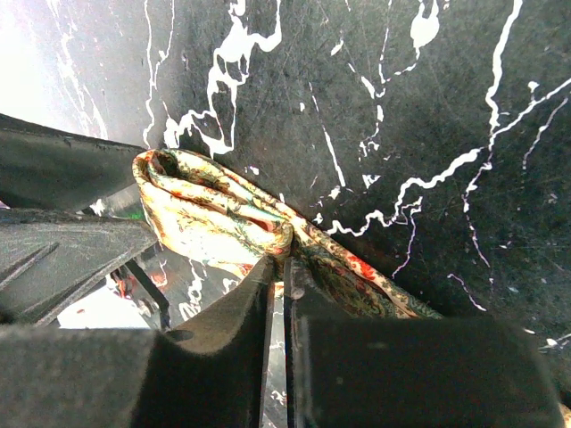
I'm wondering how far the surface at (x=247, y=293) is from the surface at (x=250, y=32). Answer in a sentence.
Between the surface at (x=250, y=32) and the surface at (x=247, y=293), the distance is 76mm.

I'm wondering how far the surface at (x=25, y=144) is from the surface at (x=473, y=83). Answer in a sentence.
Between the surface at (x=473, y=83) and the surface at (x=25, y=144), the distance is 187mm.

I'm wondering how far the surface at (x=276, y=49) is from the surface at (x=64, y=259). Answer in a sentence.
Between the surface at (x=64, y=259) and the surface at (x=276, y=49), the distance is 116mm.

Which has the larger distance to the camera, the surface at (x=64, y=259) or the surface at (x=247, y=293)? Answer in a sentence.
Of the two, the surface at (x=64, y=259) and the surface at (x=247, y=293), the farther is the surface at (x=64, y=259).

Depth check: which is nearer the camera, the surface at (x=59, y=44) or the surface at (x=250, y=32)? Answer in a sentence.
Of the surface at (x=59, y=44) and the surface at (x=250, y=32), the shallower in depth is the surface at (x=250, y=32).

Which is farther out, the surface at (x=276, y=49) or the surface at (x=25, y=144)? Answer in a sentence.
Between the surface at (x=276, y=49) and the surface at (x=25, y=144), the object deeper in the scene is the surface at (x=25, y=144).

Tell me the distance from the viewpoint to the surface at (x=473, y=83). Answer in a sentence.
In this image, the depth of the surface at (x=473, y=83) is roughly 78mm.

